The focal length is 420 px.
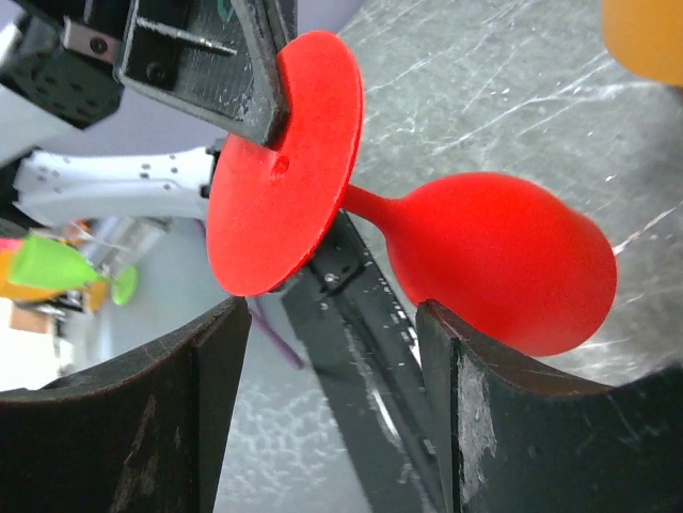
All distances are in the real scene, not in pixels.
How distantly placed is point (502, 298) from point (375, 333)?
26.8 cm

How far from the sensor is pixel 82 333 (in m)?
0.82

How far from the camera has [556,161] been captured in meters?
0.36

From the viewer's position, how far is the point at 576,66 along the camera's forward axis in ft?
1.25

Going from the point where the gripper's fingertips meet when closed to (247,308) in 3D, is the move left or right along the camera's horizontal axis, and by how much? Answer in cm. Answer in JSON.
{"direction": "left", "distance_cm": 3.2}

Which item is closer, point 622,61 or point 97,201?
point 622,61

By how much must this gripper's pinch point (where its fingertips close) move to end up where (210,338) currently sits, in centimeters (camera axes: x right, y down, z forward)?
(-3.2, 0.5, -4.2)

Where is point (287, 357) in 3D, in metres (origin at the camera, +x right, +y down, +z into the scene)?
(-0.069, 0.116, 0.468)

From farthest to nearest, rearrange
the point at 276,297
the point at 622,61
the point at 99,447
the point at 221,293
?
the point at 221,293 → the point at 276,297 → the point at 622,61 → the point at 99,447

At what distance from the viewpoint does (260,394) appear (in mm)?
484

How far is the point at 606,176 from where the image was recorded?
1.103ft

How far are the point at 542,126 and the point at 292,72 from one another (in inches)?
13.07

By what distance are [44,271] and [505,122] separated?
2.263ft

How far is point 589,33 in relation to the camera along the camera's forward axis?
385 millimetres

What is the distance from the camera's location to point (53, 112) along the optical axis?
281 millimetres

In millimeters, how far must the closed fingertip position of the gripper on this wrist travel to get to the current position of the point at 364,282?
297

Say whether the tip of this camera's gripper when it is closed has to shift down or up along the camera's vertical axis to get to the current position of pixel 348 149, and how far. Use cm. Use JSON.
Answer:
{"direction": "up", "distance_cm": 4.1}

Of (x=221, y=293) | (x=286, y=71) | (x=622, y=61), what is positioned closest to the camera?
(x=286, y=71)

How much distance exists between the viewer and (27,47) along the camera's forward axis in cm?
24.4

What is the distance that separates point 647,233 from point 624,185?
0.04 meters

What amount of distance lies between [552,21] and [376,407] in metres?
0.41

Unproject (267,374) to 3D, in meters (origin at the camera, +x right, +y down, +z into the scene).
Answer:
(-0.096, 0.141, 0.488)

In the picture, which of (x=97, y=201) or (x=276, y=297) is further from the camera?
(x=276, y=297)

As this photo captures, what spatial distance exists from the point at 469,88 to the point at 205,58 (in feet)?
1.22

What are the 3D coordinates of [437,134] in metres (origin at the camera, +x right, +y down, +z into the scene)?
(0.095, -0.129, 0.454)

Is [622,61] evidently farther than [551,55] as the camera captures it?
No

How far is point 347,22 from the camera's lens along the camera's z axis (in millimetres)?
623
